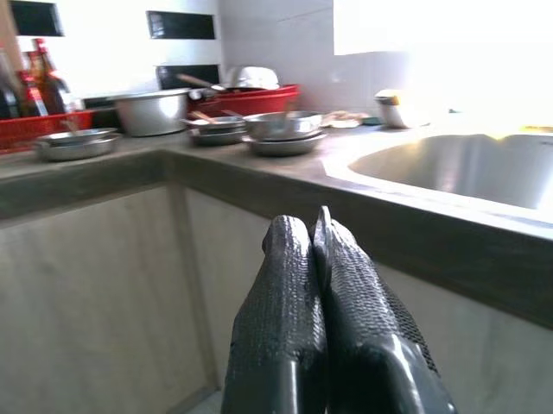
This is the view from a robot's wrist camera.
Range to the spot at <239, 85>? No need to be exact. Roughly 101 cm.
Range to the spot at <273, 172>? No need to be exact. Roughly 53 cm.
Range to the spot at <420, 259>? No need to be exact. Roughly 37 cm.
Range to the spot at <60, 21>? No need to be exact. Roughly 108 cm.
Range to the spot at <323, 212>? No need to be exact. Roughly 9 cm.
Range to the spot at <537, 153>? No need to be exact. Roughly 68 cm.
